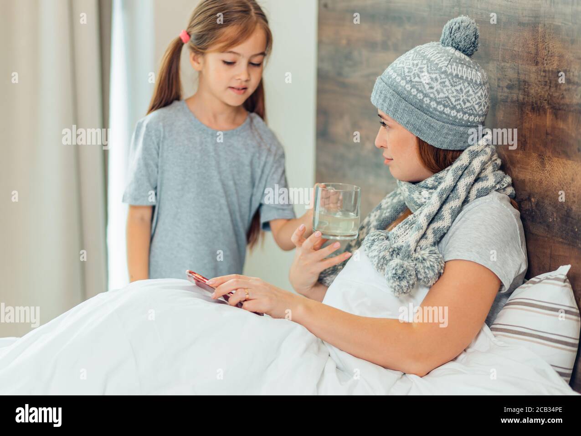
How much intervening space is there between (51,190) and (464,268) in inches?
64.3

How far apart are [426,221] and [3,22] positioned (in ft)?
5.60

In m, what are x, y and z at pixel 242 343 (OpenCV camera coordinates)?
(-0.09, 0.23, 1.06)

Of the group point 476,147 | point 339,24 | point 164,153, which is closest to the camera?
point 476,147

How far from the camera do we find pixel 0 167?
214 cm

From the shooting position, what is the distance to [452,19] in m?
1.32

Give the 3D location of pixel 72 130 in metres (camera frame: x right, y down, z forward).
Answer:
(-0.82, -0.33, 2.20)

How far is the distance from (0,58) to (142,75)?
0.55 m

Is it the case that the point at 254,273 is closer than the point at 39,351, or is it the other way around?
the point at 39,351

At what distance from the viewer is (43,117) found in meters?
2.17

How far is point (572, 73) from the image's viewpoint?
46.6 inches

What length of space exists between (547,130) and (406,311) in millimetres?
496

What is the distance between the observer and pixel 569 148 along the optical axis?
1204 mm

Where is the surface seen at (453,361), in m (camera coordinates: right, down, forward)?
(0.33, 0.29, 1.18)

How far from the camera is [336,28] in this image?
2303 millimetres

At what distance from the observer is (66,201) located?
87.0 inches

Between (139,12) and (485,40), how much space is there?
151 cm

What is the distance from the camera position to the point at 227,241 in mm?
1989

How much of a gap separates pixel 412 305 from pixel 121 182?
1613mm

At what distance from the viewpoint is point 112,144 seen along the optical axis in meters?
2.44
